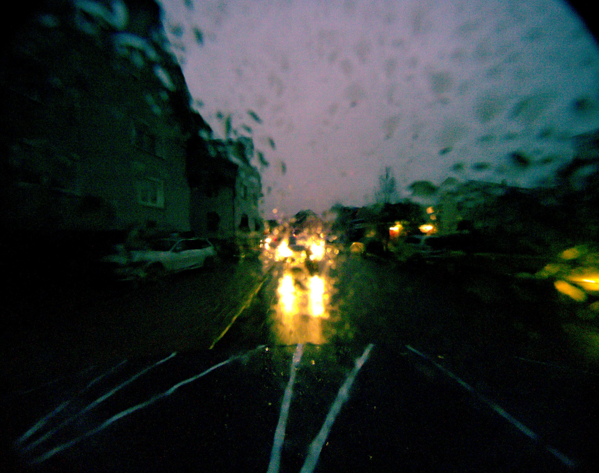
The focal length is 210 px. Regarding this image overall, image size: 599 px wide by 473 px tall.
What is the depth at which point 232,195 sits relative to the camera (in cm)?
1719

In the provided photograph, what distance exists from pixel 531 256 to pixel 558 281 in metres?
0.74

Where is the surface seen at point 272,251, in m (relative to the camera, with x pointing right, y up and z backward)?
(-3.04, -1.38, -22.84)

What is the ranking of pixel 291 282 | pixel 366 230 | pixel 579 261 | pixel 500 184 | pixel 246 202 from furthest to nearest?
pixel 500 184 → pixel 366 230 → pixel 246 202 → pixel 291 282 → pixel 579 261

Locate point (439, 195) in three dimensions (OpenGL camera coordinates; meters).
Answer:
(21.55, 6.66, -32.60)

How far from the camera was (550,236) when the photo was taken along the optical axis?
8.80 m

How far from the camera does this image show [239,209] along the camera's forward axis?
58.2ft

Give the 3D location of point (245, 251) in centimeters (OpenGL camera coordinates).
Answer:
(-502, -118, -1901)

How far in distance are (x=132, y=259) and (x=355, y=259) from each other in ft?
41.5

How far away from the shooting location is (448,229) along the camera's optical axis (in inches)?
1136

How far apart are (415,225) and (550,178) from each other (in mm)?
14424

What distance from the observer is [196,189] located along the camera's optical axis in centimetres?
1739

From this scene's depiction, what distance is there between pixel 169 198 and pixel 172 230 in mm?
1545

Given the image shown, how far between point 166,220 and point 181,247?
300 cm

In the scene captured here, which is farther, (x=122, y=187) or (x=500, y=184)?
(x=500, y=184)

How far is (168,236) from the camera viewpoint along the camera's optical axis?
32.6ft

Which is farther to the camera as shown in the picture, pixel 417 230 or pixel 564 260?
pixel 417 230

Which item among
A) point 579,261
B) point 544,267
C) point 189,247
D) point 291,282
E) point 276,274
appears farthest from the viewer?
point 276,274

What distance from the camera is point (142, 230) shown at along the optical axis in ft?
28.4

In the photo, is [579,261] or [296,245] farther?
[296,245]

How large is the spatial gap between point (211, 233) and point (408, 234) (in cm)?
1711

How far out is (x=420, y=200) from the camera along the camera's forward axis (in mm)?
54236

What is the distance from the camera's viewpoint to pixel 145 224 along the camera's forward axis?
875 centimetres
